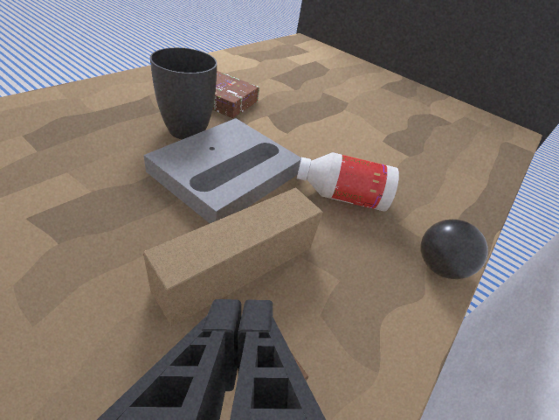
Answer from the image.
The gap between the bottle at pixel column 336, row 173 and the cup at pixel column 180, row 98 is 16 cm.
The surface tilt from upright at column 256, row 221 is 90 deg.
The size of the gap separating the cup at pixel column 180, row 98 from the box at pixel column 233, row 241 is 20 cm.
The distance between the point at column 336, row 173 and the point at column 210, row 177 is 17 cm.
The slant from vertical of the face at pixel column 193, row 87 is 1 deg.
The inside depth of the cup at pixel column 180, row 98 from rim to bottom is 11 cm.
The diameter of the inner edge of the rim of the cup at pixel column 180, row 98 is 9 cm.
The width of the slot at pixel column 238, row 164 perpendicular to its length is 3 cm.
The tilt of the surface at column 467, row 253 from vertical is 41 deg.
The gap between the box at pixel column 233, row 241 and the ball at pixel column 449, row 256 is 13 cm.
